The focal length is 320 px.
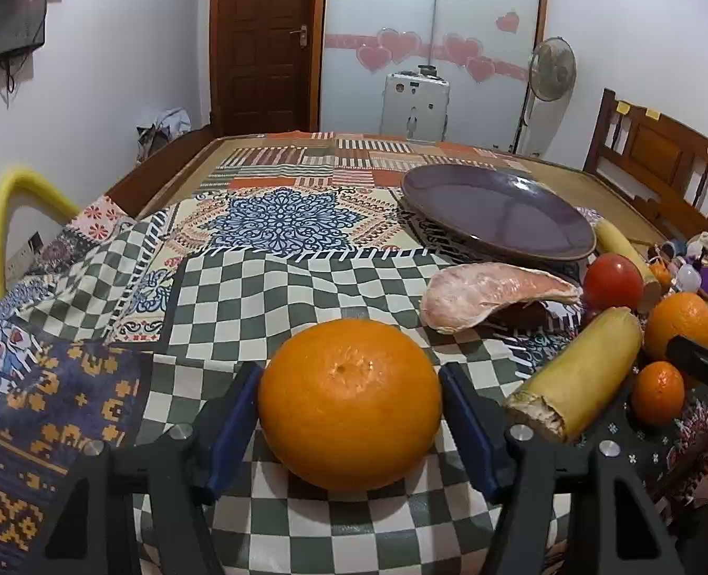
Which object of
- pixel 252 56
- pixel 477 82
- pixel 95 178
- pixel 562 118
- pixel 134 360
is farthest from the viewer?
pixel 252 56

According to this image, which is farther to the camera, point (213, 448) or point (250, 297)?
point (250, 297)

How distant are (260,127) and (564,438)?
288.9 centimetres

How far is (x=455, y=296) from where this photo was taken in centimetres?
16.6

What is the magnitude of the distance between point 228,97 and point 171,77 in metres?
0.670

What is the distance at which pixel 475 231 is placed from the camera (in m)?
0.250

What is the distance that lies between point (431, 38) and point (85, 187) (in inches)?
83.86

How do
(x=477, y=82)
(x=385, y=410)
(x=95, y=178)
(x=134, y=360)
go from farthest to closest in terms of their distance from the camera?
(x=477, y=82) → (x=95, y=178) → (x=134, y=360) → (x=385, y=410)

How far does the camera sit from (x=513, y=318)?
0.589 ft

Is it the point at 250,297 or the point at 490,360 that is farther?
the point at 250,297

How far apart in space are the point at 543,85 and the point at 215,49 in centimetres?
243.8

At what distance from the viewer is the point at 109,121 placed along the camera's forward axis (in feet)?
3.583

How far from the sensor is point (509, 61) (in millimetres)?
1634

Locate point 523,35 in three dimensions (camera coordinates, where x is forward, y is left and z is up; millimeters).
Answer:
(1490, -1188, 1753)

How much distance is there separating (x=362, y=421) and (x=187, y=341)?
4.80 inches

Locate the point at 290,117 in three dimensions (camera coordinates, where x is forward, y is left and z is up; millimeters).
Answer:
(2414, 531, 1425)

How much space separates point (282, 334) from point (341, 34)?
2145 millimetres

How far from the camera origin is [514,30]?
1474 mm

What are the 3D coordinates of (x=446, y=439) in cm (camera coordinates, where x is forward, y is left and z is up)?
(12.1, -3.9, -6.4)

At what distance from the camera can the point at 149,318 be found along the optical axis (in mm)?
169

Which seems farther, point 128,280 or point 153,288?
point 128,280

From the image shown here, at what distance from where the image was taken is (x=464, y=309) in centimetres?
16.0

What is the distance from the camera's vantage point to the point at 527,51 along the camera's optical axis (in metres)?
1.567
